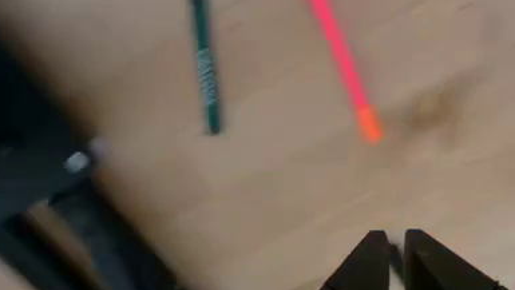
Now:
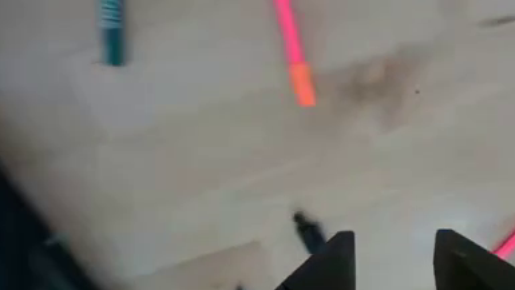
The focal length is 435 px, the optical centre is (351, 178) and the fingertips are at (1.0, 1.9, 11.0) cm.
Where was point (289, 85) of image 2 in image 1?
[357, 126]
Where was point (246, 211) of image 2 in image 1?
[331, 241]
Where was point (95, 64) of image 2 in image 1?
[200, 136]
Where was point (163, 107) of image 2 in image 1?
[256, 162]
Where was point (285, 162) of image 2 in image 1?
[361, 192]
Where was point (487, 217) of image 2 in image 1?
out of view
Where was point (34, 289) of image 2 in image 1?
out of view
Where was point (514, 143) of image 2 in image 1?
out of view
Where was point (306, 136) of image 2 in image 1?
[377, 167]
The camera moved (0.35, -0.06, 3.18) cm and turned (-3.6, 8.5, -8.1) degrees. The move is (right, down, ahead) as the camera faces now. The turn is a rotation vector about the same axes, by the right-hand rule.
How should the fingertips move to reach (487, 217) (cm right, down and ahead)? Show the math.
Same point in image 1: out of view, so can't triangulate
Estimated depth ≈ 31.0 cm
Right of the camera = (x − centre x) × depth / focal length = (487 − 351) × 31.0 / 435 = 9.7 cm
Down from the camera = (y − centre y) × depth / focal length = (217 − 178) × 31.0 / 435 = 2.8 cm
Offset = (right, down, depth) − fingertips = (9.7, 2.8, 31.0) − (1.0, 1.9, 11.0) = (8.7, 0.9, 20.0) cm
Between the fingers? no
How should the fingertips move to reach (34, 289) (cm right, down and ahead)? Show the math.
Same point in image 1: out of view, so can't triangulate
Estimated depth ≈ 22.7 cm
Right of the camera ≈ -16.8 cm
Down from the camera ≈ 5.9 cm
Offset = (right, down, depth) − fingertips = (-16.8, 5.9, 22.7) − (1.0, 1.9, 11.0) = (-17.8, 4.0, 11.7) cm
Between the fingers? no
